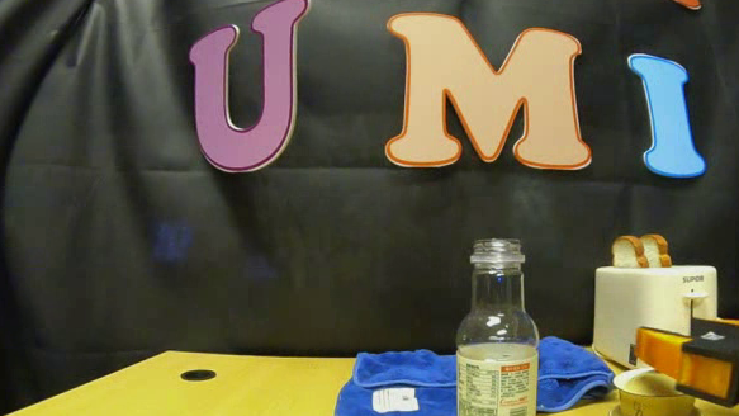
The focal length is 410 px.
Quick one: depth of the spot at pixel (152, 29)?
Around 0.674 m.

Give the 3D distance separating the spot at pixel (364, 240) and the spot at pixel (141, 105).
Around 0.511 m.

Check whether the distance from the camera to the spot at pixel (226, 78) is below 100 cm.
Yep.

